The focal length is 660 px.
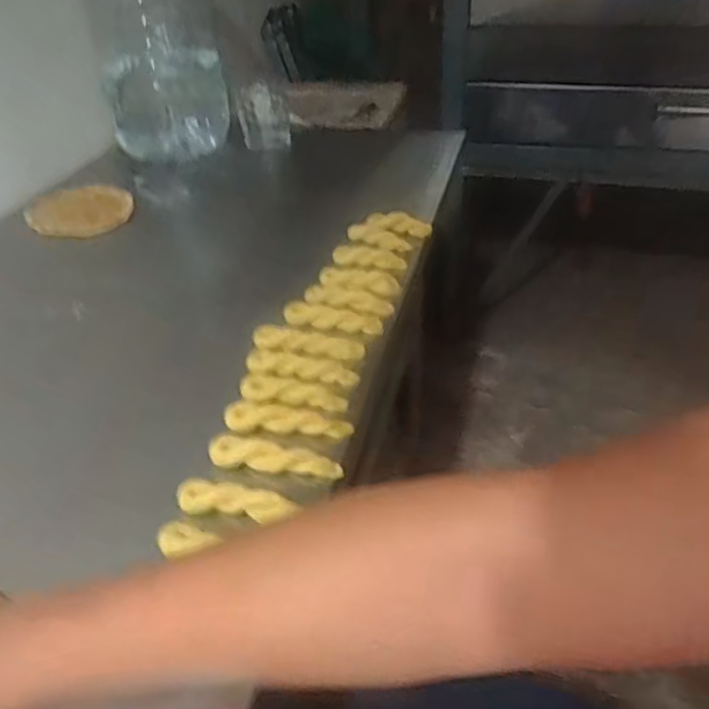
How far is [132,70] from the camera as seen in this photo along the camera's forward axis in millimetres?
1009

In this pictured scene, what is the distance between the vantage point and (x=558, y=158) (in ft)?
4.99

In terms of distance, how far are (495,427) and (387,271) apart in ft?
3.49

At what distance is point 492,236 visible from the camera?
1.92m

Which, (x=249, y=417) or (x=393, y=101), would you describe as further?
(x=393, y=101)

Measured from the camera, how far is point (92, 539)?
857 mm

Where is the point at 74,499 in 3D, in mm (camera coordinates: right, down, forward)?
(-355, 183, 852)

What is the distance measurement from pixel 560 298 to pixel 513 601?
1.75 meters

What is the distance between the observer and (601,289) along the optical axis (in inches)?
78.00

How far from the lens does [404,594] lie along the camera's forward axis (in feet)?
1.03

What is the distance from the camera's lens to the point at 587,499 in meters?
0.29

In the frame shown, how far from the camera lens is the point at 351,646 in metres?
0.32

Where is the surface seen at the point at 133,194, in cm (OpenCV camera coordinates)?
(-31.5, -22.9, 93.3)

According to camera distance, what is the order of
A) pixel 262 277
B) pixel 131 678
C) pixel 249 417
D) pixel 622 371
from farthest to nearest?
pixel 622 371, pixel 262 277, pixel 249 417, pixel 131 678

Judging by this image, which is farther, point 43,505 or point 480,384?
point 480,384

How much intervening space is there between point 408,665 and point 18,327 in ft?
2.31

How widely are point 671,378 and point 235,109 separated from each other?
1.45 m

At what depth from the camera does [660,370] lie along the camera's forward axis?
1.92m

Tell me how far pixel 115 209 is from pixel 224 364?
0.891 ft

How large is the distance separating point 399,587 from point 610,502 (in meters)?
0.10

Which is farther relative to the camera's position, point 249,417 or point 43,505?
point 43,505

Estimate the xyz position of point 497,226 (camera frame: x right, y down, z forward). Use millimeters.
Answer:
(403, -363, 1863)

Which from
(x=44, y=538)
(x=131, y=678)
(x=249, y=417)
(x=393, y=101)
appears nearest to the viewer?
(x=131, y=678)
